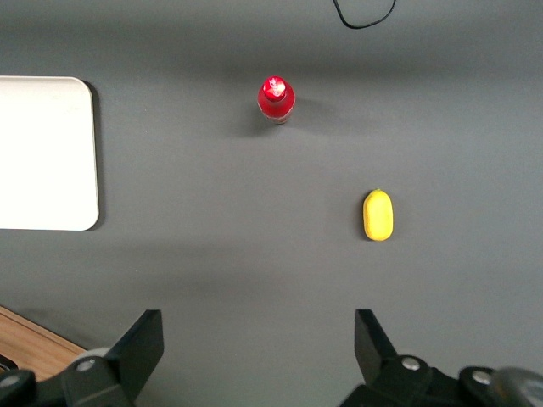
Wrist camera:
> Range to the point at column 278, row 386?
about 24.7 in
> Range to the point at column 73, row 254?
about 23.5 in
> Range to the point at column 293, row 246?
about 23.1 in
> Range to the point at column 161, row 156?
about 22.4 in
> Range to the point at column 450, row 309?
about 23.6 in
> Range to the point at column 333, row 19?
about 21.0 in
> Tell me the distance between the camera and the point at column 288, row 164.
about 22.4 in
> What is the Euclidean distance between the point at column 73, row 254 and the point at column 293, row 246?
about 15.9 in
